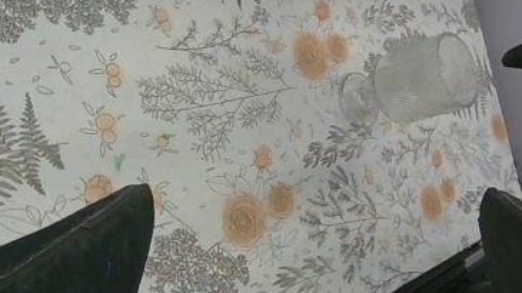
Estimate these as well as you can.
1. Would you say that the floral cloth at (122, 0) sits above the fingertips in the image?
yes
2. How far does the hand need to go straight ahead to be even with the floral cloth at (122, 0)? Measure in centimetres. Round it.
24 cm
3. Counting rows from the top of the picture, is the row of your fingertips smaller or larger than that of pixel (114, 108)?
larger
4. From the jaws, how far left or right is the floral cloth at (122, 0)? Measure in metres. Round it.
0.14 m to the left
